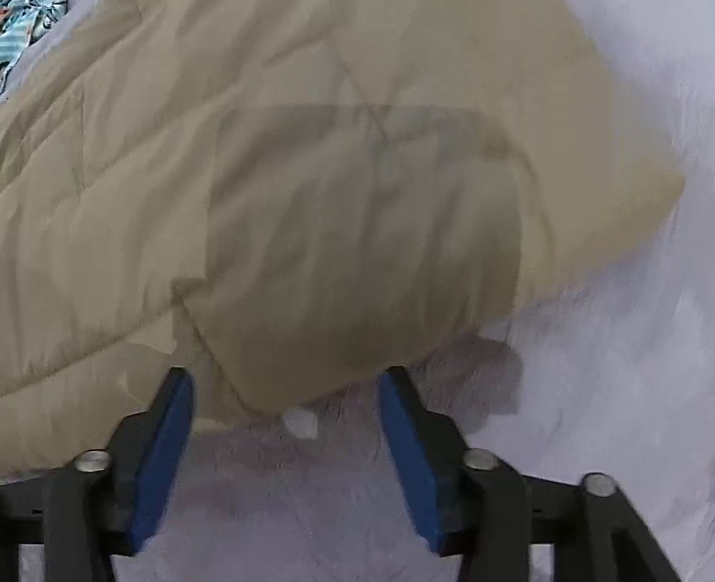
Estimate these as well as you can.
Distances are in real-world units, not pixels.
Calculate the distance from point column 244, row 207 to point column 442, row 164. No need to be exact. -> 7 centimetres
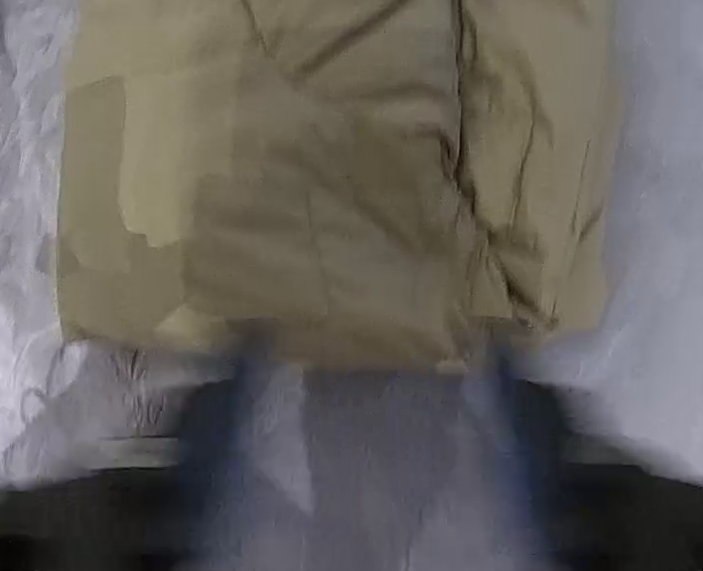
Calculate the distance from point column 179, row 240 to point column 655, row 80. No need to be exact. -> 26 centimetres
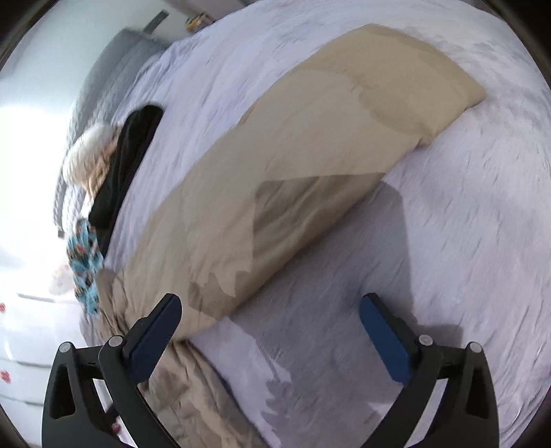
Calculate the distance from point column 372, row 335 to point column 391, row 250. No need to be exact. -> 5 centimetres
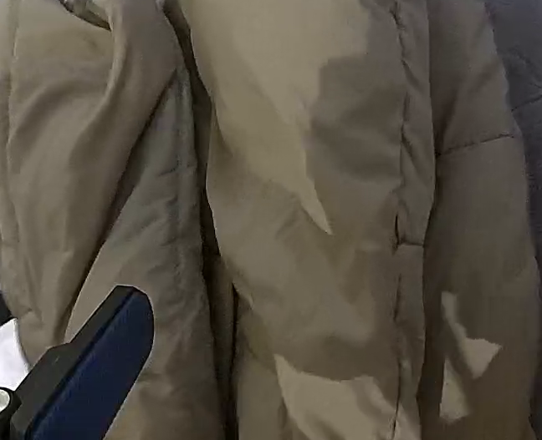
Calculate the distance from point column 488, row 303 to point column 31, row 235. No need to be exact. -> 15 centimetres
